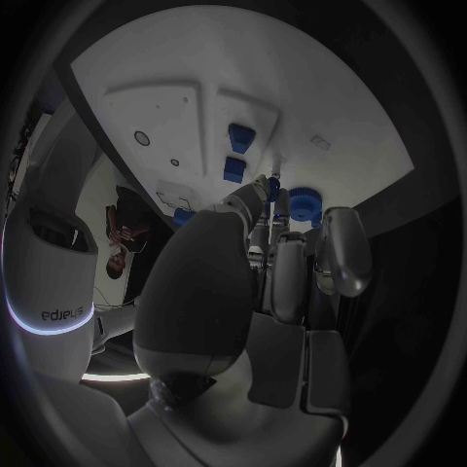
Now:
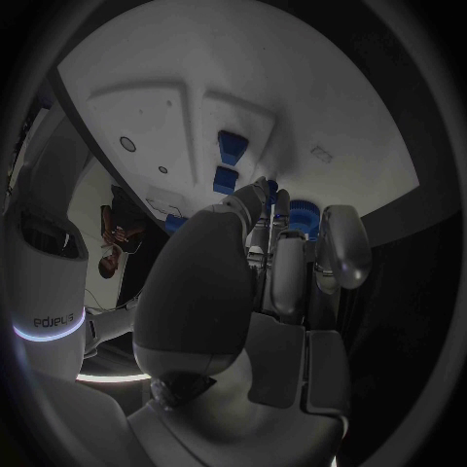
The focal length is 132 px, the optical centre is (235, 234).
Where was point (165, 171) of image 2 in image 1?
[177, 164]
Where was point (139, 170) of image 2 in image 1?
[151, 164]
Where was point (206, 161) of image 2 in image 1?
[216, 154]
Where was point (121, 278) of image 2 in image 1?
[127, 277]
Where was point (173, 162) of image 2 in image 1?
[185, 155]
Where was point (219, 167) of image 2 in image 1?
[228, 158]
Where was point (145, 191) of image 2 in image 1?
[154, 185]
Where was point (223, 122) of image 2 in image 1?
[233, 116]
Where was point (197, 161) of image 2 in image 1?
[208, 153]
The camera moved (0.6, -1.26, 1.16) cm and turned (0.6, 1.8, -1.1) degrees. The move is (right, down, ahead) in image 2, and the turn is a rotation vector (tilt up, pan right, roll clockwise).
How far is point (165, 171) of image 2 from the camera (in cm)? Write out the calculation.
In image 1: (177, 164)
Lens distortion: too large to triangulate
Depth by eye: about 14.6 cm
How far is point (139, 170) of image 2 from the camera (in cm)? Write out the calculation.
In image 1: (151, 164)
Lens distortion: too large to triangulate
Depth by eye: about 15.1 cm
